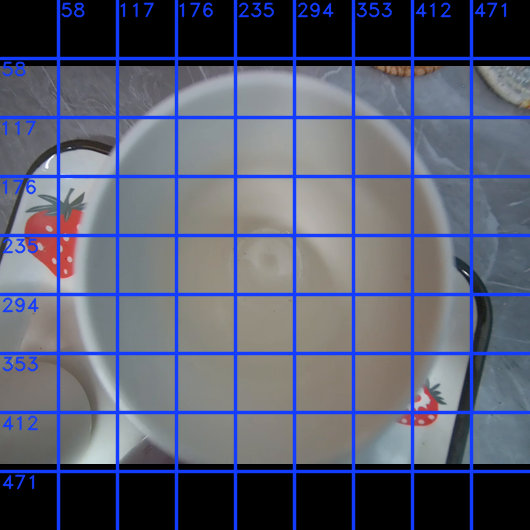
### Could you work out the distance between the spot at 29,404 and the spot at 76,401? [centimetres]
2.7

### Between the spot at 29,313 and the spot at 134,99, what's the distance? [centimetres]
18.1

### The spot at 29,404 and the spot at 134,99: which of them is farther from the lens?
spot at 134,99

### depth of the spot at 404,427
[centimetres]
17.1

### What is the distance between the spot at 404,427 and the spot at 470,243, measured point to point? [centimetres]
14.5

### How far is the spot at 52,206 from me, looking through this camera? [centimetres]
17.4

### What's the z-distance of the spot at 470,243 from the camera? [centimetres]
17.9

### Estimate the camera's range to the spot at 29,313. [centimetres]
17.5

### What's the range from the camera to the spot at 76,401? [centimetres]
16.1

